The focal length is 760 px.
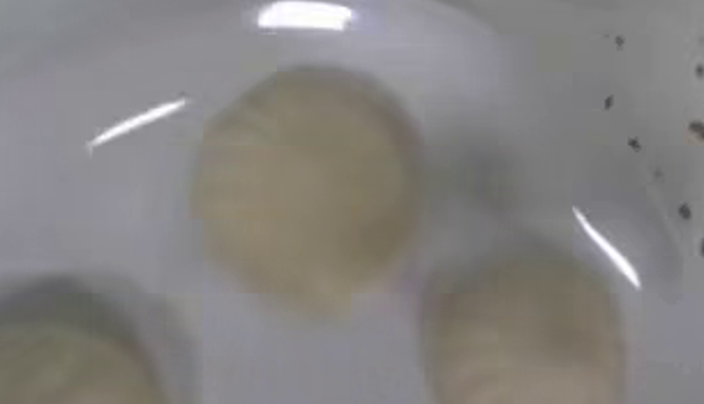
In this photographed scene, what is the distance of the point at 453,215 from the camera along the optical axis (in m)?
0.311

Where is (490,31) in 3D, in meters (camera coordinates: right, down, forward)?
(0.057, -0.070, 0.312)

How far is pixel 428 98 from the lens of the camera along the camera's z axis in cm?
31.2

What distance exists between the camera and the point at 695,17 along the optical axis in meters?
0.354

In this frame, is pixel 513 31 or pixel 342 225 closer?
pixel 342 225

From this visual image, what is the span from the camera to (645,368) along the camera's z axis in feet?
1.025

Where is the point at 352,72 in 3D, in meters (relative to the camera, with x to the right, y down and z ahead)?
(0.002, -0.050, 0.308)

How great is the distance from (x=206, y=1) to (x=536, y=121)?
0.136m

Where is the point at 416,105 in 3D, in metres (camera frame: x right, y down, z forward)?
(0.027, -0.039, 0.311)

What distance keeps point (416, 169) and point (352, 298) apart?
0.191 ft

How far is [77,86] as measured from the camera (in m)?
0.289

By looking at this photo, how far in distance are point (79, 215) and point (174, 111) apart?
0.049 m

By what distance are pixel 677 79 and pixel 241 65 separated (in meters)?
0.199

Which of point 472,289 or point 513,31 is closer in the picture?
point 472,289

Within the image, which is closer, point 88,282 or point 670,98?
point 88,282

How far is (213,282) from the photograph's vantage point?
11.58 inches

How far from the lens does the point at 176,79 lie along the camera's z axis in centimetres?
29.7

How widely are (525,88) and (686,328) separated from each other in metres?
0.130

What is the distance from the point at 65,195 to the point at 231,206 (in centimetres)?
5.5

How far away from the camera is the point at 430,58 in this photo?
311 mm

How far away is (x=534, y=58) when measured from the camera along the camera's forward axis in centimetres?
33.5
